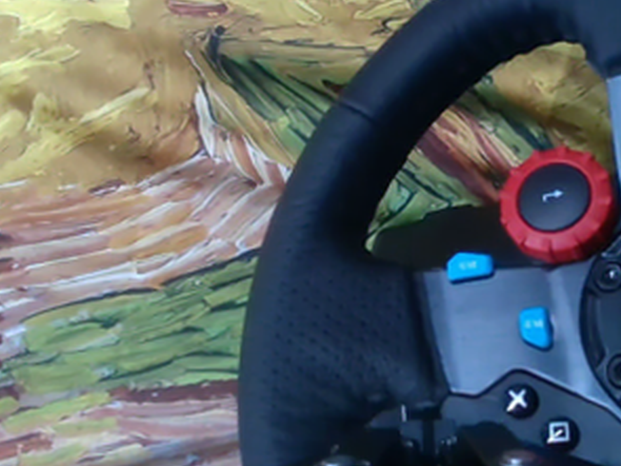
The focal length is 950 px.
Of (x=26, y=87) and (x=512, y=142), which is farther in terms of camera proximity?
(x=26, y=87)

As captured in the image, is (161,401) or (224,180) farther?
(161,401)

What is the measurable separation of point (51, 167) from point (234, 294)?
10.8 centimetres

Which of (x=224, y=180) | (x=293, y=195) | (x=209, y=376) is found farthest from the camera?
(x=209, y=376)

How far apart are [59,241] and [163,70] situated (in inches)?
4.47

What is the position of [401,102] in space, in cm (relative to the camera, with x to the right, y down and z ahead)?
(2.9, -4.2, 30.3)

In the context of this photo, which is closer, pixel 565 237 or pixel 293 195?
pixel 565 237

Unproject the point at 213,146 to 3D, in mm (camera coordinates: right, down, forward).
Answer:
(-45, -41, 453)

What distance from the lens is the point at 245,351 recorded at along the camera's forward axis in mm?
297

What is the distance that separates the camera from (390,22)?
15.93 inches

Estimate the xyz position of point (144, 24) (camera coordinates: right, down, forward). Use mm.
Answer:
(-75, -95, 441)

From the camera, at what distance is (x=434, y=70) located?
0.303m

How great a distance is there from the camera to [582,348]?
0.267m

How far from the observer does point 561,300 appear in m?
0.273

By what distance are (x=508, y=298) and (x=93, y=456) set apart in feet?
1.107

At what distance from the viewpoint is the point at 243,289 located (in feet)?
1.593

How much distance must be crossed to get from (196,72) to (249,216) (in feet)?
0.238

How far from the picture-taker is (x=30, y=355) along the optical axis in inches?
21.24

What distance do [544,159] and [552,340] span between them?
0.179 ft

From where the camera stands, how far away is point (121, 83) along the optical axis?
0.456 metres

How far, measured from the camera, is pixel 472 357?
0.907 ft

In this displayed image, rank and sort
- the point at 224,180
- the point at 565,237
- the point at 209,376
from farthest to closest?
the point at 209,376 → the point at 224,180 → the point at 565,237

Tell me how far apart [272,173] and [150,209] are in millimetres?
70
